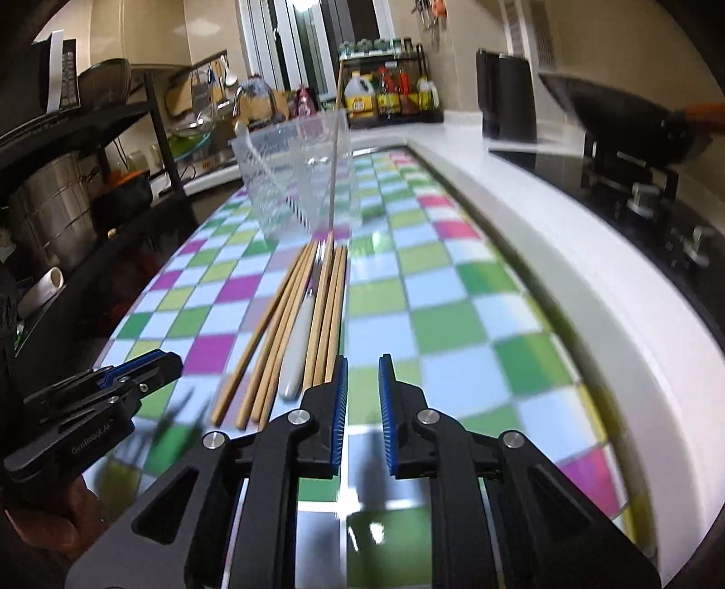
the point at x=502, y=357 depth (from camera):
7 inches.
proximity winner the point at x=480, y=372 vs the point at x=456, y=309:
The point at x=480, y=372.
the point at x=340, y=250 depth:
12 inches.
viewer distance to the point at x=486, y=182:
11 inches.
the point at x=411, y=501 observed depth:
4 inches.
